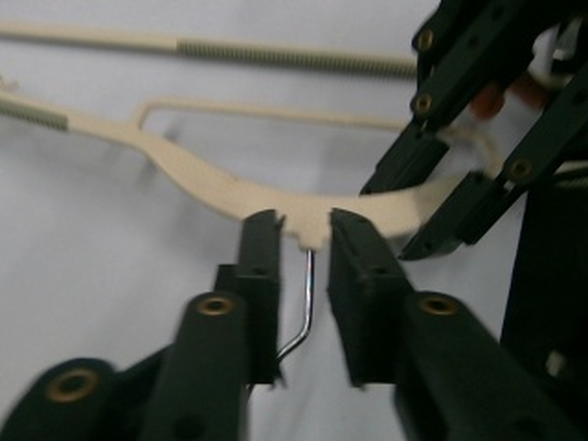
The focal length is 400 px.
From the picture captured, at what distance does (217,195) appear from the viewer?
14.0cm

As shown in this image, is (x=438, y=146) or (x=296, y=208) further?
(x=438, y=146)

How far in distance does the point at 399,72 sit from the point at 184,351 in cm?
20.6

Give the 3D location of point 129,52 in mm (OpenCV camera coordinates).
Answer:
(-93, -95, 217)

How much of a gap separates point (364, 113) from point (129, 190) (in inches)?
4.89

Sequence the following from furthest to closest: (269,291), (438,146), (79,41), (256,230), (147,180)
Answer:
(79,41) > (147,180) > (438,146) > (256,230) > (269,291)

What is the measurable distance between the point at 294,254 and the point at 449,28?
10.4cm

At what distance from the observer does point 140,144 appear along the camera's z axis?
0.160 meters

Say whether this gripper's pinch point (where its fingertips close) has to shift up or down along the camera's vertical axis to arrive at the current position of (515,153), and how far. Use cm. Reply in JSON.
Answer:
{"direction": "up", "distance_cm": 2.8}

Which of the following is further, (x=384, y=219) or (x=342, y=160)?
(x=342, y=160)

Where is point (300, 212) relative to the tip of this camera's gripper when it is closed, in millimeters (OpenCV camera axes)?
(1, -9, 19)

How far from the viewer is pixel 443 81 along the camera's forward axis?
0.494ft

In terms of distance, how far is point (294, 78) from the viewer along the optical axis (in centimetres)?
21.6

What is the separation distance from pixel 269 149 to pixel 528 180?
0.361 ft

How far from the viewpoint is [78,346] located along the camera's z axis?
0.485 ft

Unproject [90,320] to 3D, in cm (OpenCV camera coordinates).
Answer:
(-8.1, 4.0, 15.2)

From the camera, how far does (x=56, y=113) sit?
17.7 cm

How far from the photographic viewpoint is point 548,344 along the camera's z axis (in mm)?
164

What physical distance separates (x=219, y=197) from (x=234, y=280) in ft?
0.213

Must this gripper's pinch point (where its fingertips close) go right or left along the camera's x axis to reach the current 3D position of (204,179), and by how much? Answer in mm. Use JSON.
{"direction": "left", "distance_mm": 35}

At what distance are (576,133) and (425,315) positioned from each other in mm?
88

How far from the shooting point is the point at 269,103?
208 mm

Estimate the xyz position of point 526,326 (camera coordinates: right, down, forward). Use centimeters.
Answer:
(9.2, 4.2, 16.6)

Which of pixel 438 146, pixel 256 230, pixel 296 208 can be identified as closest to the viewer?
pixel 256 230

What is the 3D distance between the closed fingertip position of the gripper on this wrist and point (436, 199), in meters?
0.066

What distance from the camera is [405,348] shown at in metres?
0.070
